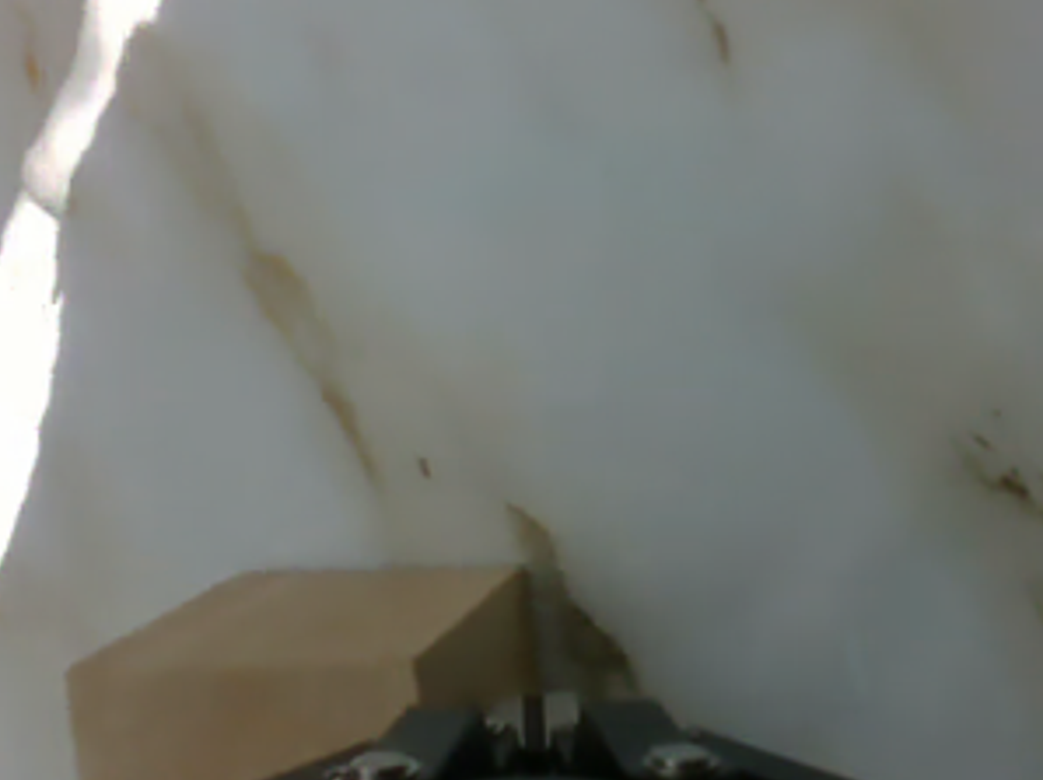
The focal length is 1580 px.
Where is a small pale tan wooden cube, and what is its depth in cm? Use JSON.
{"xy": [271, 676], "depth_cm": 23.4}
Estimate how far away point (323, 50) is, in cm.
29.8
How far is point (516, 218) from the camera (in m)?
0.290
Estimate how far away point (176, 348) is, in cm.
30.9
